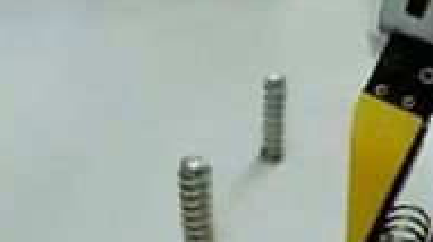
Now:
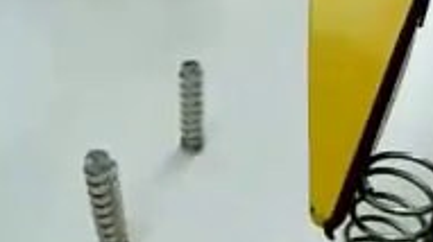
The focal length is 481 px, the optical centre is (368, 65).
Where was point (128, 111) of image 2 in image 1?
[206, 122]
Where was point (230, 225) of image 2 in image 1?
[312, 231]
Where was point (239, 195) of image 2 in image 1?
[320, 204]
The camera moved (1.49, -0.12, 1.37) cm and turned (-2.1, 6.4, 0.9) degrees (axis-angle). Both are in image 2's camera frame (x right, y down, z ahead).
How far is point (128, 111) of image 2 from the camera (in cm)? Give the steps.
In image 1: (206, 122)
Lens distortion: too large to triangulate
Estimated depth ≈ 30.5 cm
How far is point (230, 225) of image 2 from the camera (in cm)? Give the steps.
In image 1: (312, 231)
Lens distortion: too large to triangulate
Estimated depth ≈ 22.8 cm
